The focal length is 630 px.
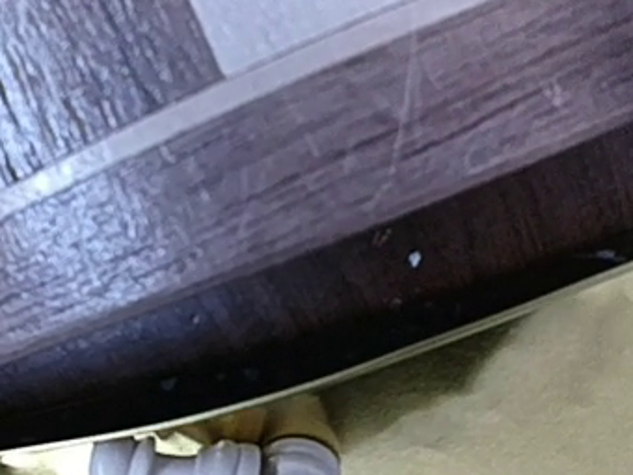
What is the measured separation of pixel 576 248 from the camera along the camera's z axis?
0.325ft

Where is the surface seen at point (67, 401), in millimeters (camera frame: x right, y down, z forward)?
(-45, 31, 108)

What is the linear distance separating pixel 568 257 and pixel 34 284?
3.19 inches

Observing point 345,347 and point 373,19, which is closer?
point 373,19

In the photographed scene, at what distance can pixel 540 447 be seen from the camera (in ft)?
0.355

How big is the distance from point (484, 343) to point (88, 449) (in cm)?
7.4

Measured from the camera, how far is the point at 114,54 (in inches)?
2.48

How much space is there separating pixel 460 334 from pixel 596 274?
0.023 meters

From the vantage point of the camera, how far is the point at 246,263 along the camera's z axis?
0.230 ft

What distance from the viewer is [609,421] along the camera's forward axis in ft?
0.351

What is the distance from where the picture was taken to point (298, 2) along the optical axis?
6.1 centimetres

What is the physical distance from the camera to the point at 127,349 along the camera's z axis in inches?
4.11

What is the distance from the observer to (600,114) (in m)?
0.063

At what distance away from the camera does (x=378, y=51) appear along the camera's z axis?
0.062m

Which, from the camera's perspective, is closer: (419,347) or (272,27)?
(272,27)

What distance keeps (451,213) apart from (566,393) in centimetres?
4.0

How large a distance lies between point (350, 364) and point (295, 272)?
0.055 feet

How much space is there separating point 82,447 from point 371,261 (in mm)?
64

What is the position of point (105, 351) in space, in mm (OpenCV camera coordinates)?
(-37, 20, 105)

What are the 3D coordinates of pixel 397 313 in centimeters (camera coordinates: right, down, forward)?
(1.3, 1.2, 10.2)

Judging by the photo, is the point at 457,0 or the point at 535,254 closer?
the point at 457,0
